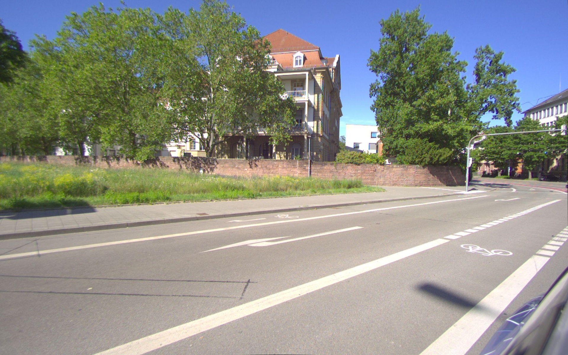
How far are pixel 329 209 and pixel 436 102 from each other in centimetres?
2578

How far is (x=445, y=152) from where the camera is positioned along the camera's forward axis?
31.3 metres

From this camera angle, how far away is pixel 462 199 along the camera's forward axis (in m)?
18.1

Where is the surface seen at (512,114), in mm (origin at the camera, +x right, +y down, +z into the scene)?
(24398, -6002, 30840)

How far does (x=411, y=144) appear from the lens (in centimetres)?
3471

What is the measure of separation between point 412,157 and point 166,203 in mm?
27941

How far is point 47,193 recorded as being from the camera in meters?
10.0

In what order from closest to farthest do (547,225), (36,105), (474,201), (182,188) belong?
1. (547,225)
2. (182,188)
3. (474,201)
4. (36,105)

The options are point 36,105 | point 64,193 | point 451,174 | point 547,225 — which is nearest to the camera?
point 547,225

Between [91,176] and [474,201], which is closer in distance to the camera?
[91,176]

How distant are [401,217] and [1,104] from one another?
49632mm

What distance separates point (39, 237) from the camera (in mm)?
6546

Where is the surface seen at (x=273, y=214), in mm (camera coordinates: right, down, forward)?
(-259, 1408, 10801)

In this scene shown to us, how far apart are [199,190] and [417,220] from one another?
9.74 metres

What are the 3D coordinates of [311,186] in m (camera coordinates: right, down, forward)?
(2.07, 0.79, 19.52)

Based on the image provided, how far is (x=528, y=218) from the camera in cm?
1056

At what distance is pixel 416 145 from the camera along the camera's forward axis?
106ft

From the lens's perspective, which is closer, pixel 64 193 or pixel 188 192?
pixel 64 193

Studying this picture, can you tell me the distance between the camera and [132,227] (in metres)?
7.80

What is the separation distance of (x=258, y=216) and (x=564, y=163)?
92731mm

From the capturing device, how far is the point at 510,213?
11.7 metres

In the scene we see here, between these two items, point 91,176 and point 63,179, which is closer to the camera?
point 63,179

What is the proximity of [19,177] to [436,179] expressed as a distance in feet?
116
